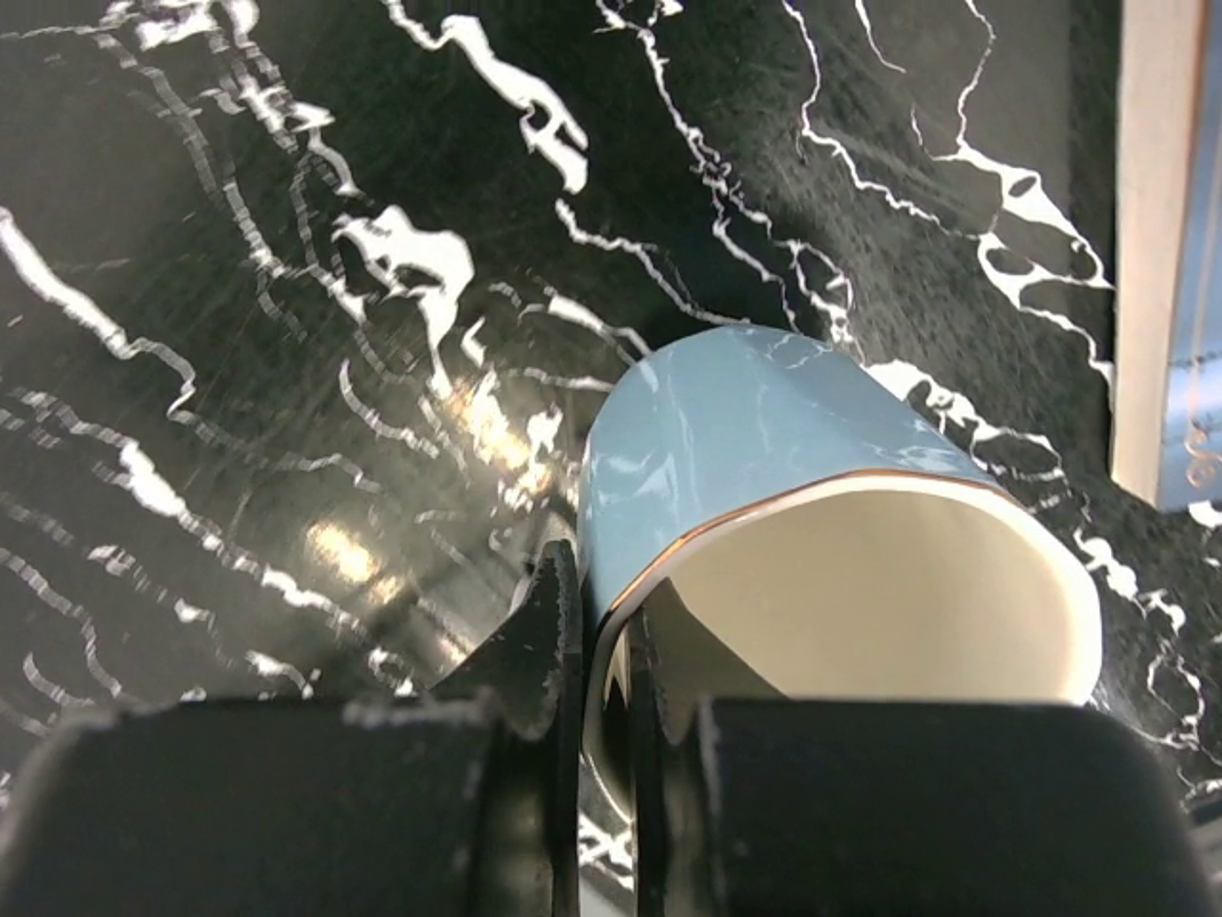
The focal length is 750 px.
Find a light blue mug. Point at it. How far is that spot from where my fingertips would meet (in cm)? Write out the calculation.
Where the fingertips would meet: at (609, 564), depth ≈ 14.9 cm
Light blue mug: at (760, 482), depth ≈ 10.1 cm
Forward = object depth - fingertip depth = 10.1 - 14.9 = -4.8 cm
Right of the fingertips ≈ 2.1 cm
Down from the fingertips ≈ -1.7 cm
Total distance = sqrt(forward^2 + right^2 + down^2) = sqrt((-4.8)^2 + 2.1^2 + (-1.7)^2) = 5.5 cm
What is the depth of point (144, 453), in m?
0.245
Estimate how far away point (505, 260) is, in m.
0.212
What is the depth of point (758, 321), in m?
0.217
